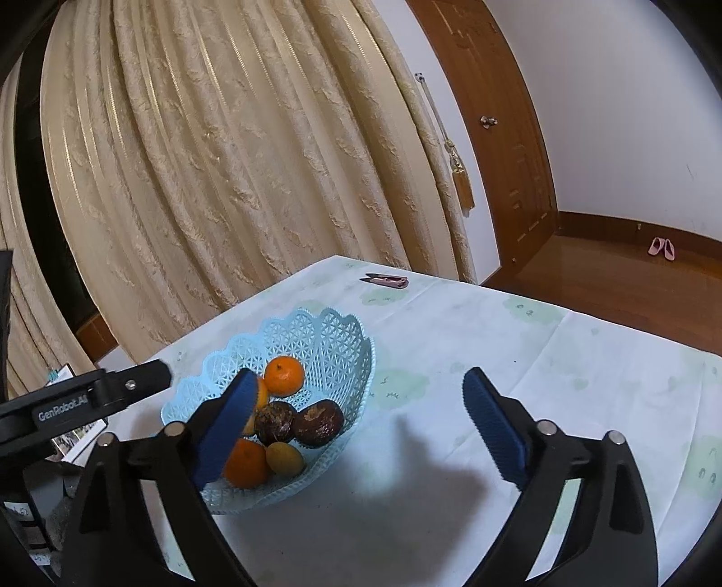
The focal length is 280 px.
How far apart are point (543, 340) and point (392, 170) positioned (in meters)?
0.776

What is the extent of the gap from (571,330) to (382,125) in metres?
0.815

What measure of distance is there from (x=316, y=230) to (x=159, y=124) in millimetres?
588

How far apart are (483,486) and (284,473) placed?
0.129 meters

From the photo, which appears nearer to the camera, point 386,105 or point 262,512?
point 262,512

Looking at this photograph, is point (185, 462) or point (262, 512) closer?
point (185, 462)

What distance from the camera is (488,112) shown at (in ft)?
3.890

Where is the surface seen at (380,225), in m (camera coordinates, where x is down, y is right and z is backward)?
(-0.221, 0.071, -0.853)

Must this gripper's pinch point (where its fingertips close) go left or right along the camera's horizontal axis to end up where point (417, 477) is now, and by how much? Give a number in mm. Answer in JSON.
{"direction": "right", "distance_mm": 35}

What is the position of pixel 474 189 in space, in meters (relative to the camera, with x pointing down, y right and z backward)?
(-0.526, 0.577, -1.214)

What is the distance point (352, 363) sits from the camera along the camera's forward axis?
0.738 feet

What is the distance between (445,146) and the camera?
104.2 cm

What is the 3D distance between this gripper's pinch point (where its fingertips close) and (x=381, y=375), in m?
0.116

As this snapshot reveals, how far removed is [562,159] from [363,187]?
1861 mm

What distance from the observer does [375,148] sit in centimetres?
81.1

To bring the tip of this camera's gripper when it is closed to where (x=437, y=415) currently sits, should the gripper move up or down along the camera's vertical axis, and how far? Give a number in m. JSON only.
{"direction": "down", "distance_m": 0.048}

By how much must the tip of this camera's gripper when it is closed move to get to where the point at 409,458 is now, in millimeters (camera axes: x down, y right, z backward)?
(68, 32, -27)

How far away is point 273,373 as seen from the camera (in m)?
0.240

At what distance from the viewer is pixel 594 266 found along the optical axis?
1.308m

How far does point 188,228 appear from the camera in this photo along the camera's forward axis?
555 mm

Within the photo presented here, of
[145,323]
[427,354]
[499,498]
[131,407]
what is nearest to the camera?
[499,498]

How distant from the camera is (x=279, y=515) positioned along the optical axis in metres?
0.141

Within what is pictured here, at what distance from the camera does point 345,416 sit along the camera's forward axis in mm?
198

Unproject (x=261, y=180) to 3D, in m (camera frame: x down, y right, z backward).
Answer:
(-0.331, -0.279, -0.715)

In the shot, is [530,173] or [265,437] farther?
[530,173]

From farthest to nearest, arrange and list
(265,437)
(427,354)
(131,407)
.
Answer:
(131,407) > (427,354) > (265,437)

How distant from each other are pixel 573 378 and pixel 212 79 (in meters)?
0.884
